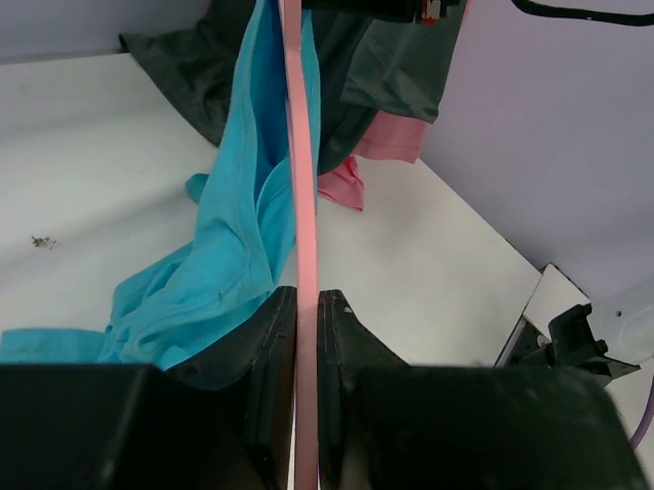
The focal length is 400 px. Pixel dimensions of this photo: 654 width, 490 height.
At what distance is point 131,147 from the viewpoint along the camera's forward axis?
0.502 m

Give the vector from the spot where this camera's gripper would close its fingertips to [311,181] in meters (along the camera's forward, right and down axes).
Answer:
(0.001, 0.001, -0.043)

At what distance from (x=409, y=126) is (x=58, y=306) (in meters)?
0.437

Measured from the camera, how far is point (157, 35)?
0.643 meters

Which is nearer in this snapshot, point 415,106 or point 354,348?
point 354,348

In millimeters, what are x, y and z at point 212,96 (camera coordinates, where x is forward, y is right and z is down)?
(596, -166, -232)

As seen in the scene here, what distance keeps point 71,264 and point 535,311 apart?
0.657m

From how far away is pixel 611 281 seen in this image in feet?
2.324

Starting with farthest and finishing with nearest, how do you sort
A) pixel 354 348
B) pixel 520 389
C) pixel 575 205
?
1. pixel 575 205
2. pixel 354 348
3. pixel 520 389

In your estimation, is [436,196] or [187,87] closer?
[187,87]

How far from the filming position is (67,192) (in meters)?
0.431

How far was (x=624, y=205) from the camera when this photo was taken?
64.6cm

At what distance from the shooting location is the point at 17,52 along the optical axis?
0.516 metres

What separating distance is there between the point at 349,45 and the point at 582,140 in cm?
43.5

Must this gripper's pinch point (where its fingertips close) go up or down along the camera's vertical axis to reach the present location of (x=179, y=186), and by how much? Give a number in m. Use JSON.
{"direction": "up", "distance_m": 0.098}

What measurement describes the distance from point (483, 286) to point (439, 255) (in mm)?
86

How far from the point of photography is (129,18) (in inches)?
23.67

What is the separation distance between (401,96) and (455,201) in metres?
0.406

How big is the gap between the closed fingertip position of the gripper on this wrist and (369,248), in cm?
43.4

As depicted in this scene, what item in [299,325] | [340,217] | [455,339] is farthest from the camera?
[340,217]

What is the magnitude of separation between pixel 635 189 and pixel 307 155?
0.693 m

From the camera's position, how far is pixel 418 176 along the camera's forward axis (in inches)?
29.26

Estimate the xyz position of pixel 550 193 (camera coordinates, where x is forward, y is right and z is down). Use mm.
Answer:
(707, 406, -103)

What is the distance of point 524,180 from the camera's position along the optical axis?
2.375ft

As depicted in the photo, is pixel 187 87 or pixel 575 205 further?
pixel 575 205

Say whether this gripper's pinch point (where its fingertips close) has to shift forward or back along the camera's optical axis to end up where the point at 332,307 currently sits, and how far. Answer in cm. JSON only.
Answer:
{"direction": "back", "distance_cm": 3.2}

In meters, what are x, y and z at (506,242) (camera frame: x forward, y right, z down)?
(0.740, 0.341, -0.016)
